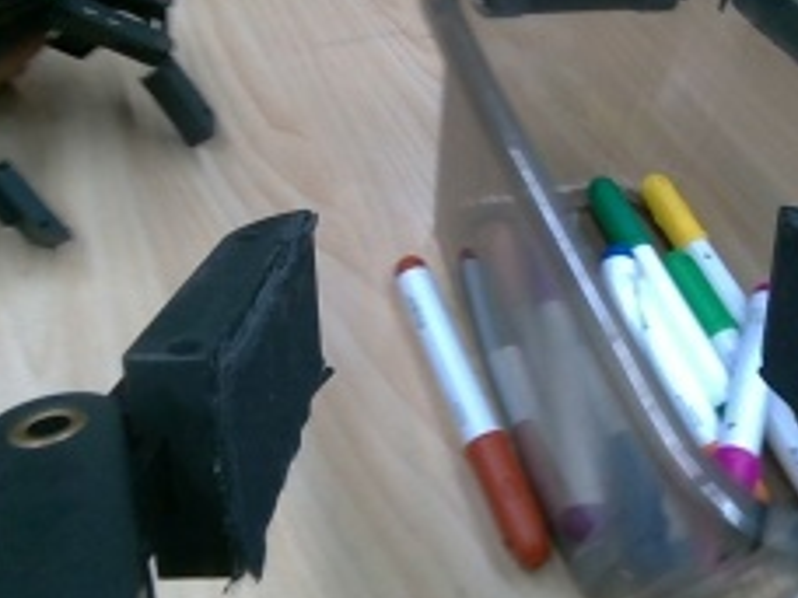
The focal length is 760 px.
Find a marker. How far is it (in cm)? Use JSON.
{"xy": [481, 435], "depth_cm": 27.9}
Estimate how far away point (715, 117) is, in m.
0.364
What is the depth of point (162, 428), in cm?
6.5
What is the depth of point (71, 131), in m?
0.363
